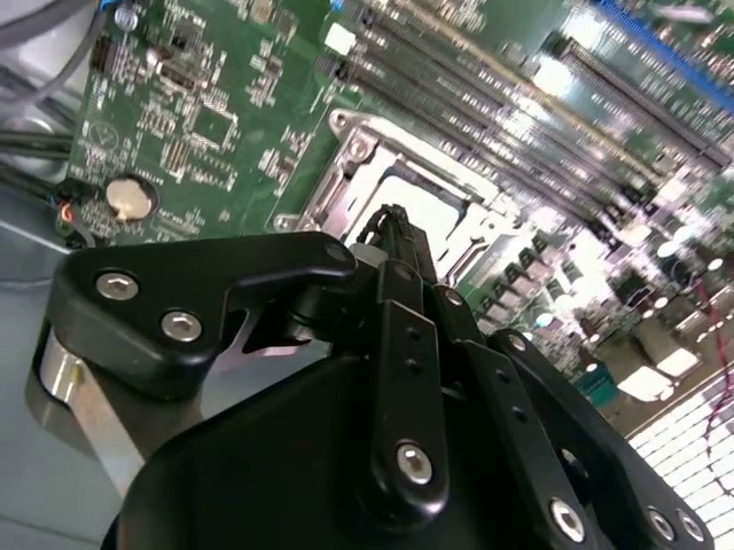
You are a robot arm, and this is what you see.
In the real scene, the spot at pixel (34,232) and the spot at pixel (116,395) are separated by 19.5 centimetres, point to point.
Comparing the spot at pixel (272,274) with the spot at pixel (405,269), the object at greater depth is the spot at pixel (405,269).
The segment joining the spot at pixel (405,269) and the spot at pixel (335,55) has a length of 8.9 centimetres.
